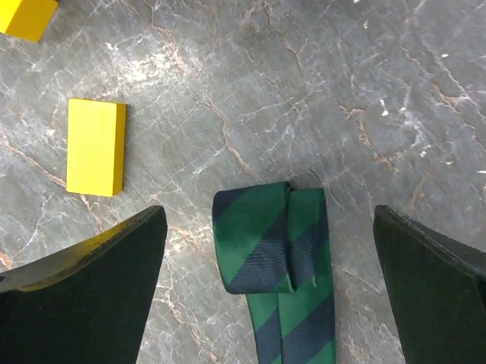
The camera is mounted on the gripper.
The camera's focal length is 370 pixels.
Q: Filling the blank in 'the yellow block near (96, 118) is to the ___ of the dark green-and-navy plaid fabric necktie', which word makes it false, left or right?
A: right
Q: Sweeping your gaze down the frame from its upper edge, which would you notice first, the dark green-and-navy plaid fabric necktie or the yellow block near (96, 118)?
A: the yellow block
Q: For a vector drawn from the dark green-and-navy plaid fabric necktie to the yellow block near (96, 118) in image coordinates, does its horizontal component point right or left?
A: left
